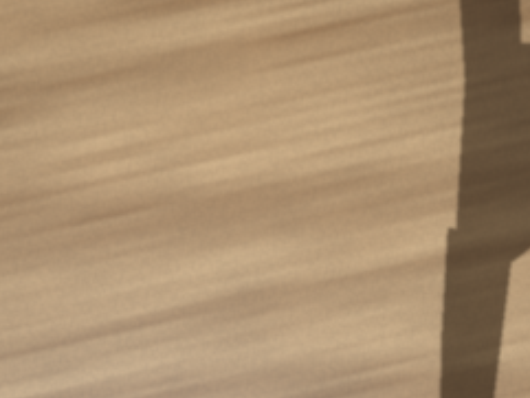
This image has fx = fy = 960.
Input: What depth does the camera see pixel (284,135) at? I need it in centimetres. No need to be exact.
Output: Roughly 15 cm.
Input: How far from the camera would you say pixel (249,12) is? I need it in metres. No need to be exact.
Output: 0.15 m or so.
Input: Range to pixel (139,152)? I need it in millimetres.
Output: Close to 150 mm.
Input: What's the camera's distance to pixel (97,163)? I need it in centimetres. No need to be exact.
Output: That's 15 cm.
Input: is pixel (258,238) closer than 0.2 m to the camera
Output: Yes.
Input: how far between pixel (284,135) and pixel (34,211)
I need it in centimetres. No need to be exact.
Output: Approximately 4 cm.
